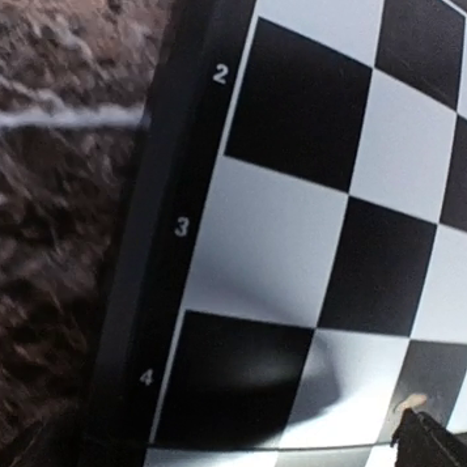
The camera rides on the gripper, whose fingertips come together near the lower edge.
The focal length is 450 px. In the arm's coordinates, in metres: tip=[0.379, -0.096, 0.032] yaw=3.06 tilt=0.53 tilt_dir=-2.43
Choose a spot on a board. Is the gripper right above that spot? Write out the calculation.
Board: at (385, 213)
Going straight down, the gripper lands at: (222, 434)
Error right in the image ≈ 0.046 m
Error up in the image ≈ 0.051 m
Image right, in the arm's axes = (cos(yaw), sin(yaw)) = (cos(3.06), sin(3.06)) = (-0.997, 0.082)
Image up, in the arm's axes = (-sin(yaw), cos(yaw)) = (-0.082, -0.997)
Move = error right × image right + error up × image up = 0.046 × (-0.997, 0.082) + 0.051 × (-0.082, -0.997) = (-0.050, -0.047) m
New position = tip + move = (0.379, -0.096) + (-0.050, -0.047) = (0.329, -0.143) m
Distance to move = √((-0.050)² + (-0.047)²) = 0.069 m
Lined up (within 0.02 m)? 0.069 ≥ 0.02, so no
